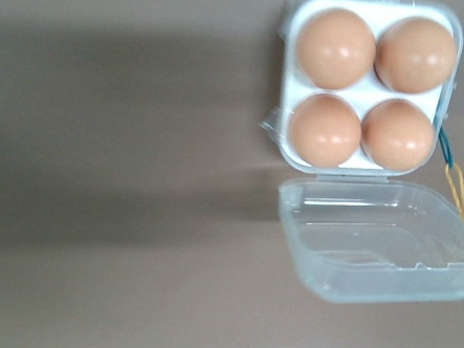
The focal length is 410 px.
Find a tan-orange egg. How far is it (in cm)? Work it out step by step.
Pixel: (336, 47)
Opposite edges: (335, 8), (335, 89)
Size in the image = 89 - 8 = 81 px
Physical size ≈ 4.1 cm
Distance = focal length × physical size / size in the image = 410 × 4.1 / 81 = 20.8 cm
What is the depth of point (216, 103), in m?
0.27
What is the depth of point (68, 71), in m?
0.25
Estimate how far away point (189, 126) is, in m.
0.27
